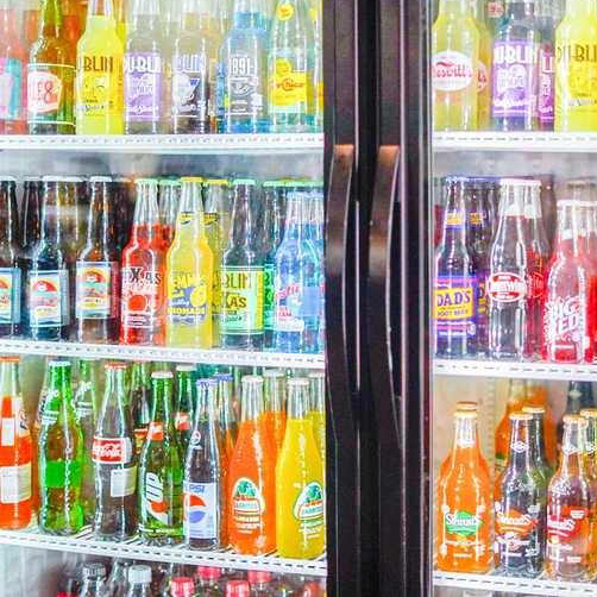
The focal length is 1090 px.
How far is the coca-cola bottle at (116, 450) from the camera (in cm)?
229.9
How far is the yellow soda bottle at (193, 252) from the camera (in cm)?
224.4
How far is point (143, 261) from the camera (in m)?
2.271
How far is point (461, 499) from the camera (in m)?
2.090
